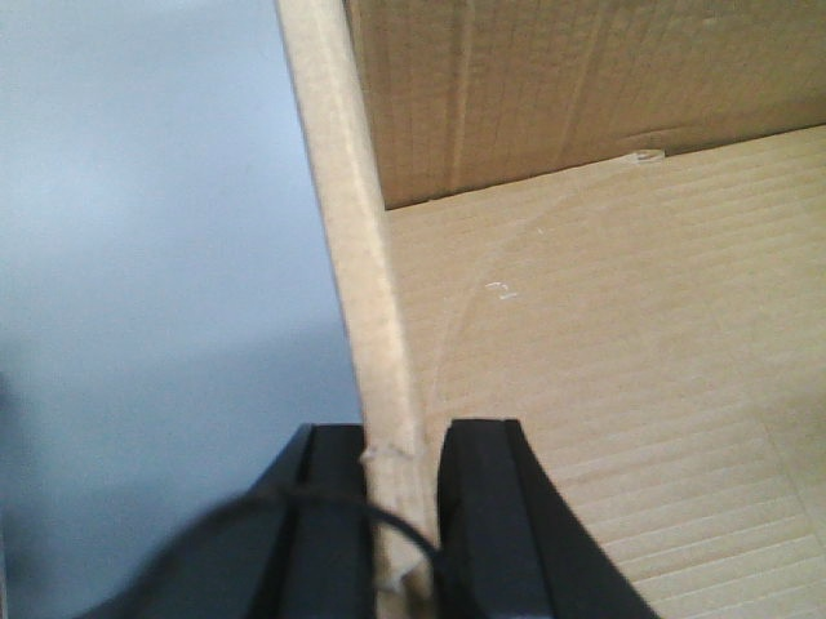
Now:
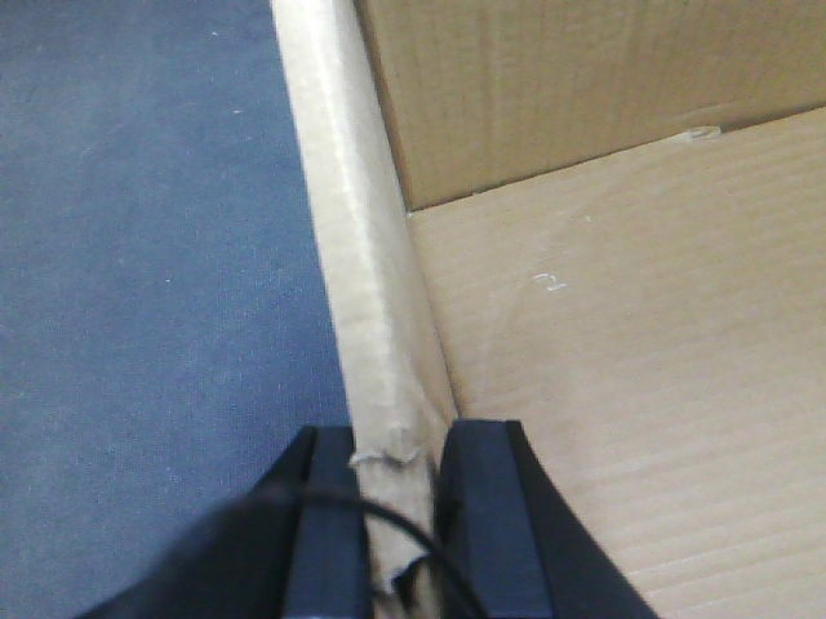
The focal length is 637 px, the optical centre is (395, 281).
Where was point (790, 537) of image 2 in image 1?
[720, 541]
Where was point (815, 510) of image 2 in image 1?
[742, 516]
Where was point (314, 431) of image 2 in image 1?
on the gripper
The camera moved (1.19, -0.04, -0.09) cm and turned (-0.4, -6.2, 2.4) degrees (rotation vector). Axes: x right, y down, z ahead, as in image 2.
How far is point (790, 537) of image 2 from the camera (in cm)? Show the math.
In image 1: (720, 541)
Lens distortion: small
Corrected for the turn = (720, 541) rotated by (0.4, 6.2, -2.4) degrees = (823, 537)
Parallax in x = 823 - 790 = 33 px
Pixels from centre = 823 - 395 = 428 px
Depth = (focal length · move right - pixels from centre · move ahead) / parallax = (637 · 1.19 - 428 · (-0.09)) / 33 = (758.03 - (-38.52)) / 33 = 796.55 / 33 = 24.1 cm
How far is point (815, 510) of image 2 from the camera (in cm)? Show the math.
In image 1: (742, 516)
Lens distortion: small
Corrected for the turn = (742, 516) rotated by (0.4, 6.2, -2.4) degrees = (847, 510)
Parallax in x = 847 - 815 = 32 px
Pixels from centre = 847 - 395 = 452 px
Depth = (focal length · move right - pixels from centre · move ahead) / parallax = (637 · 1.19 - 452 · (-0.09)) / 32 = (758.03 - (-40.68)) / 32 = 798.71 / 32 = 25.0 cm
